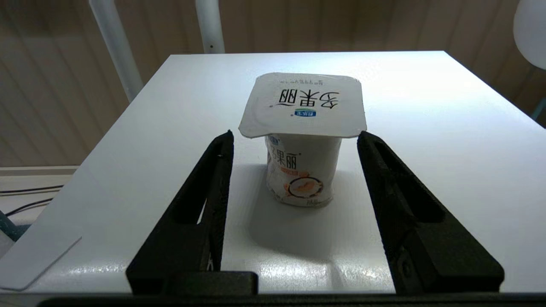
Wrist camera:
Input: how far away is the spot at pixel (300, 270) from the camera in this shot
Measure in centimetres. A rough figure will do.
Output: I'd say 14 centimetres.
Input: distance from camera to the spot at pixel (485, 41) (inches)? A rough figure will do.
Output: Somewhere near 25 inches.
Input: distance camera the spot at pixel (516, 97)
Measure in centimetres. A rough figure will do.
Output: It's roughly 72 centimetres from the lens.
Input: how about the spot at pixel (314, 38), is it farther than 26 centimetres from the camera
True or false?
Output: true
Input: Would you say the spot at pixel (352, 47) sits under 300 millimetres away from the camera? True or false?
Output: false
